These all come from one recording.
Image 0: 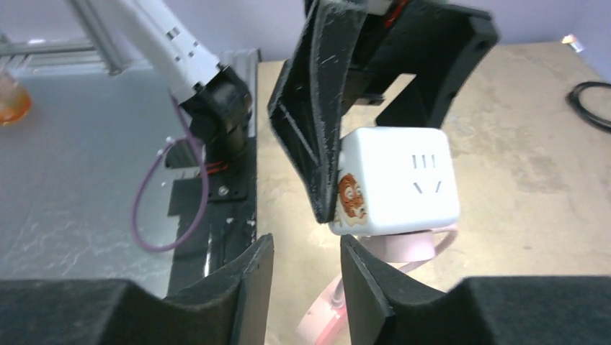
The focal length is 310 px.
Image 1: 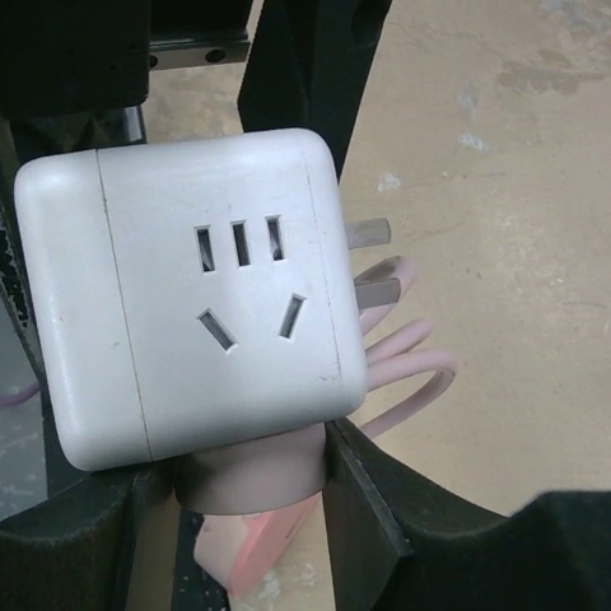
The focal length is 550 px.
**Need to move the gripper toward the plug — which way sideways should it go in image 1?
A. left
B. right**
A. left

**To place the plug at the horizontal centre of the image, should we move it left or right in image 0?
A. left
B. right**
A. left

